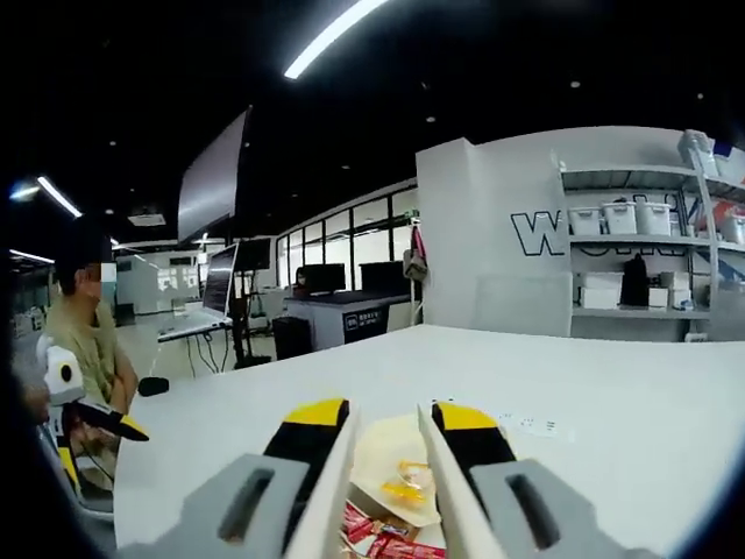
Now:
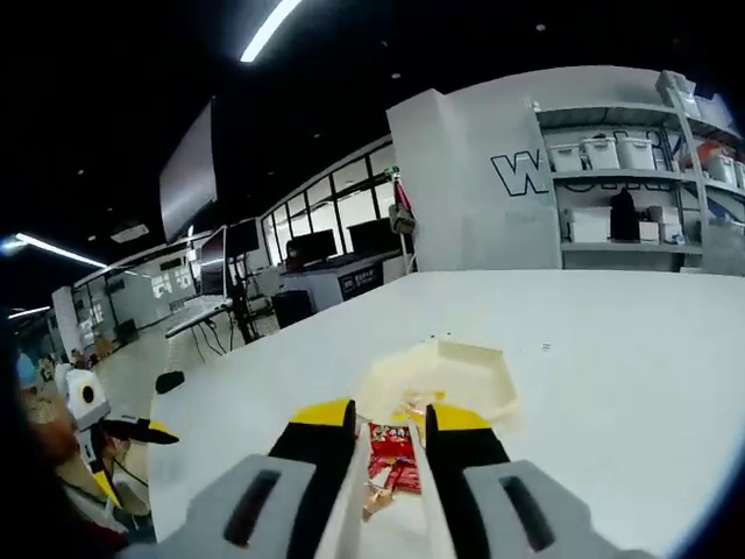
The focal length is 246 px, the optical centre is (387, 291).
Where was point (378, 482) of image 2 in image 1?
[360, 549]
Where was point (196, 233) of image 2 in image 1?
[210, 238]
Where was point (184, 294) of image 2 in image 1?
[188, 293]
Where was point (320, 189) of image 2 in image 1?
[339, 221]
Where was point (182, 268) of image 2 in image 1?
[190, 267]
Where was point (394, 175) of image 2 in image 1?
[413, 219]
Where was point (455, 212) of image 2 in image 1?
[469, 266]
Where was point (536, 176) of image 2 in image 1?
[553, 237]
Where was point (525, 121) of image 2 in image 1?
[550, 181]
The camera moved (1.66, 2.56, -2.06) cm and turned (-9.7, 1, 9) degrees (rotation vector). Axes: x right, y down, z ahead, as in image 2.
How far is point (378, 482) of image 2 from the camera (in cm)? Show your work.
In image 1: (360, 549)
Lens distortion: too large to triangulate
Depth by eye: about 18.9 cm
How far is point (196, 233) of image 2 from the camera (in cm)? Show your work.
In image 1: (210, 238)
Lens distortion: too large to triangulate
Depth by eye: about 463.7 cm
